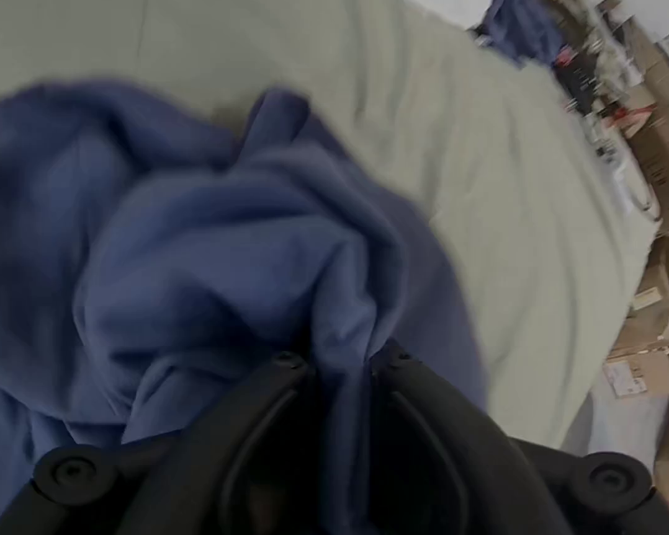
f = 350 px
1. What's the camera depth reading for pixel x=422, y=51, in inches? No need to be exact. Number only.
12
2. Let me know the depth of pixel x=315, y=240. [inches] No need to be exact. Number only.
5
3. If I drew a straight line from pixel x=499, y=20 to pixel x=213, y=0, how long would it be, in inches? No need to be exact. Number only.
17
